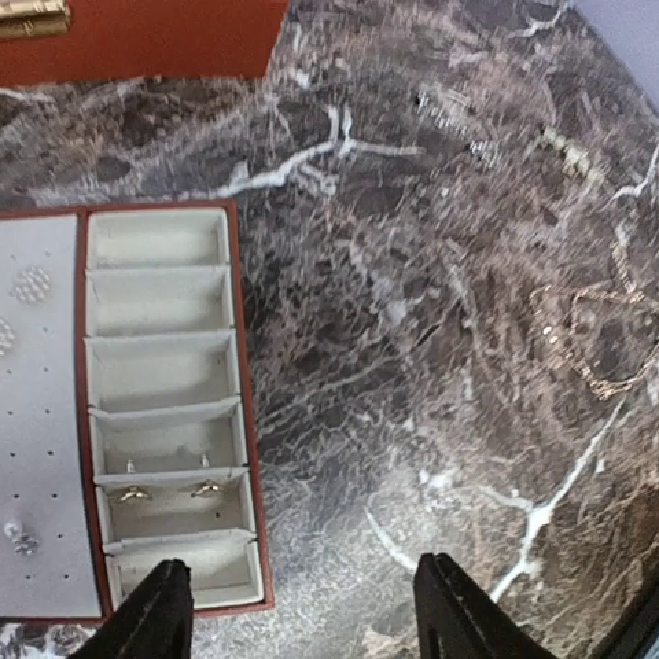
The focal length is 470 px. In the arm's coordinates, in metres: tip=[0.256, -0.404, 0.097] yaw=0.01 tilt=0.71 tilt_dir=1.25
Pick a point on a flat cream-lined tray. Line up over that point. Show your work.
Flat cream-lined tray: pixel (235, 413)
Spot straight below the gripper: (252, 530)
Gap right in the picture ≈ -0.006 m
Gap up in the picture ≈ 0.041 m
Picture right, in the arm's axes = (cos(yaw), sin(yaw)) = (cos(0.01), sin(0.01)) = (1.000, 0.010)
Picture up, in the arm's axes = (-sin(yaw), cos(yaw)) = (-0.010, 1.000)
Move = gap right × picture right + gap up × picture up = -0.006 × (1.000, 0.010) + 0.041 × (-0.010, 1.000) = (-0.006, 0.041) m
Target = tip + move = (0.256, -0.404) + (-0.006, 0.041) = (0.250, -0.363) m
Length of the move = √((-0.006)² + 0.041²) = 0.041 m
Lined up before the move (within 0.02 m)? 0.041 ≥ 0.02, so no
